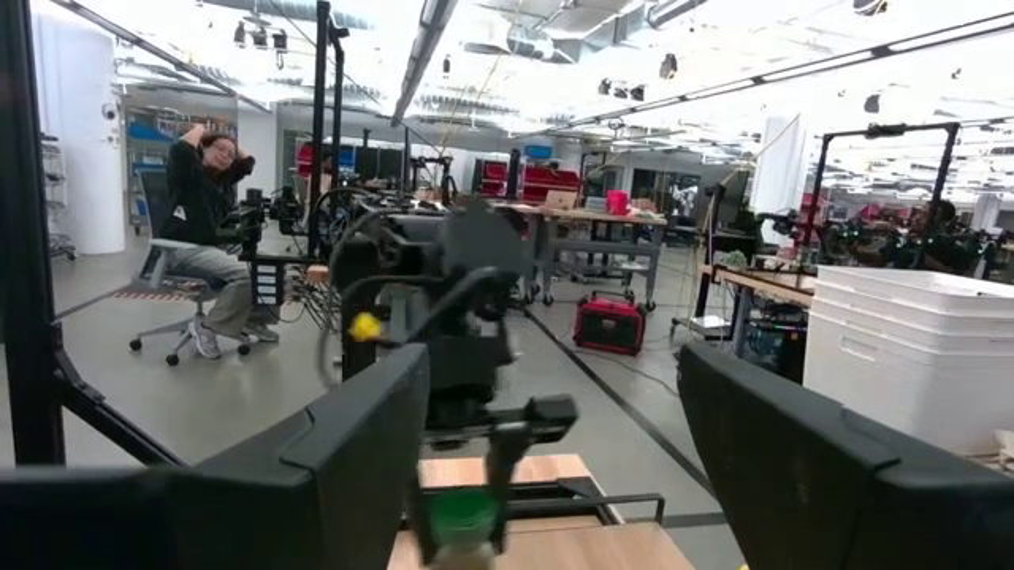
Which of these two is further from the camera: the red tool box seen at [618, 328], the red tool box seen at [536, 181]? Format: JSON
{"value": "red tool box seen at [536, 181]"}
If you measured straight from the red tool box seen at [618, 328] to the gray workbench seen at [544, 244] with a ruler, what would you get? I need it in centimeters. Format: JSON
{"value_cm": 148}
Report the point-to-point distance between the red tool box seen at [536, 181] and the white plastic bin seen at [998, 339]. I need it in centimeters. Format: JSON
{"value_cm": 464}
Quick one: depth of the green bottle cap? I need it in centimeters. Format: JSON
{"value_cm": 32}
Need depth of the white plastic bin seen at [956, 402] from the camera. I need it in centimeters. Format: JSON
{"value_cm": 97}
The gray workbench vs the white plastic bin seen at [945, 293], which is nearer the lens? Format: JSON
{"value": "white plastic bin"}
